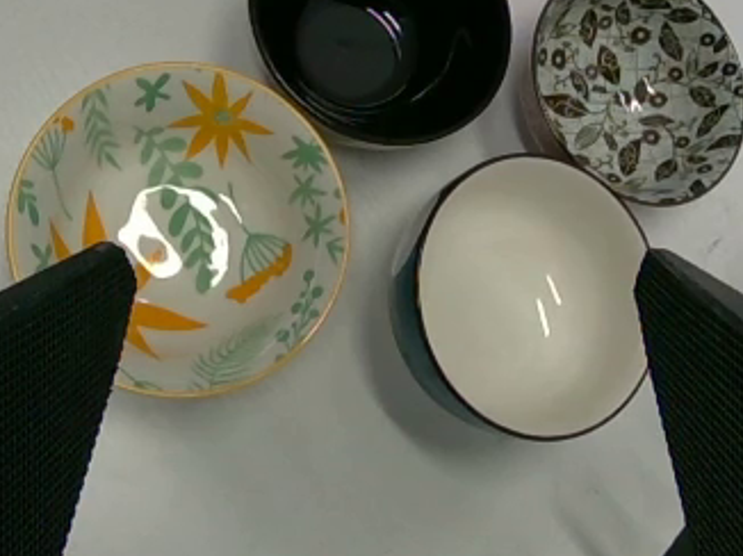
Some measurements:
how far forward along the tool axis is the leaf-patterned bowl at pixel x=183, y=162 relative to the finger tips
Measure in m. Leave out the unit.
0.146
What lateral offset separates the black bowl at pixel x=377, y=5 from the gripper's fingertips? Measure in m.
left 0.015
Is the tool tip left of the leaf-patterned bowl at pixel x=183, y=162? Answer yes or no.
No.
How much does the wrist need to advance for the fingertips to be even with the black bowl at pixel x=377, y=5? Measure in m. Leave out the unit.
0.231
